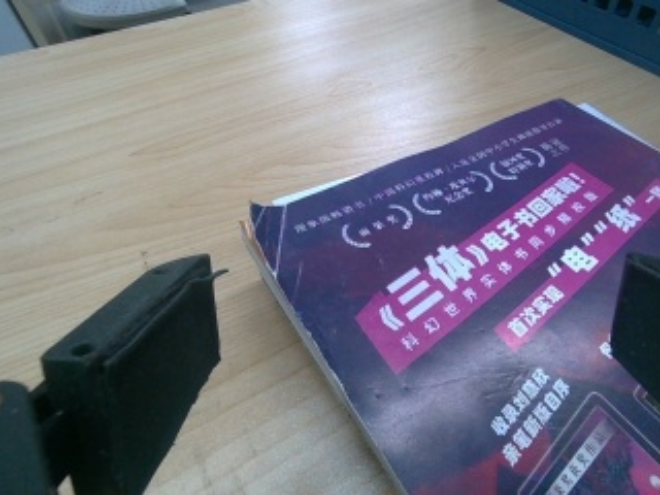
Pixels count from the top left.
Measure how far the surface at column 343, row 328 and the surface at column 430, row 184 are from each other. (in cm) 8.0 cm
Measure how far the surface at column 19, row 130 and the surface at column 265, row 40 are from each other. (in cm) 17.8 cm
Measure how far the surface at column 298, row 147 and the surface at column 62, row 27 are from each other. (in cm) 177.0 cm
